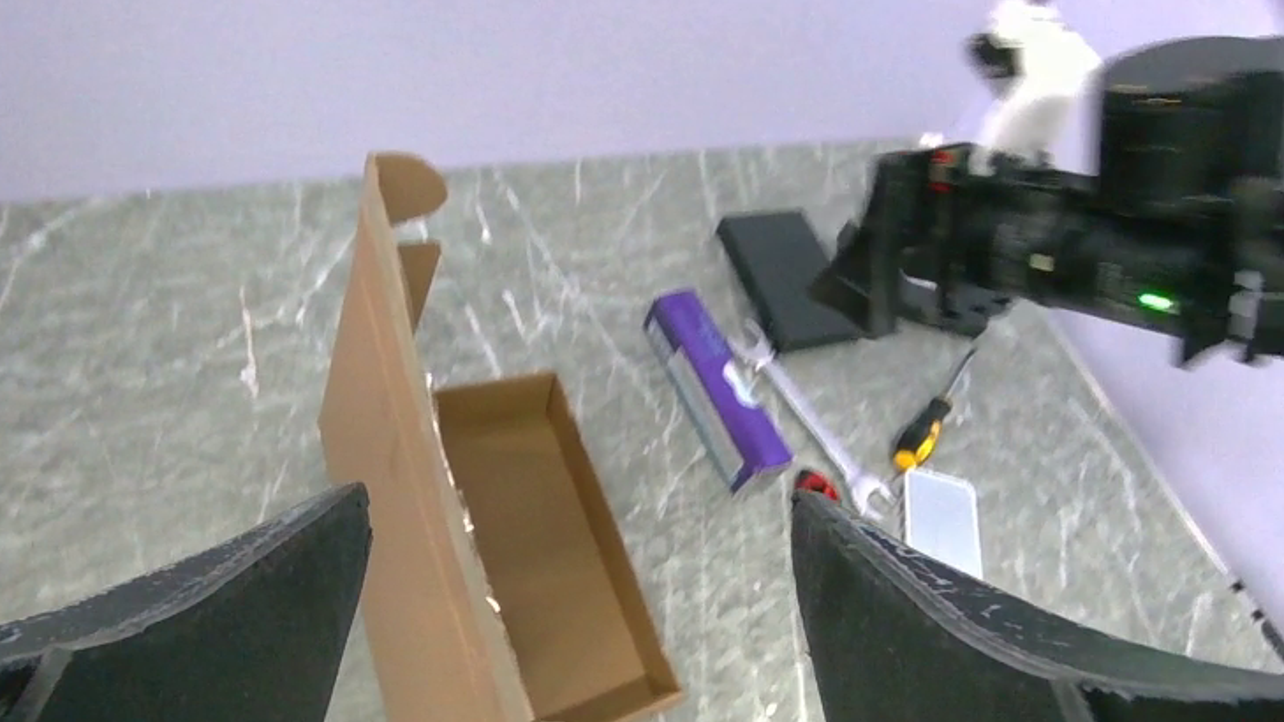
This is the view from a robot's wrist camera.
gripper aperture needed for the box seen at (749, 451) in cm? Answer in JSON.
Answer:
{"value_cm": 6.1}
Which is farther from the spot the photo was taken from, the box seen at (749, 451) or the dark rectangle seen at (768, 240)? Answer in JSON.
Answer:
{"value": "dark rectangle"}
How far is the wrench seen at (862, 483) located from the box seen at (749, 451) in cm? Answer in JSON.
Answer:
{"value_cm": 13.3}
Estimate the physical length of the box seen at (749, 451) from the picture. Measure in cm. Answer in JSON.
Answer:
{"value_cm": 18.7}
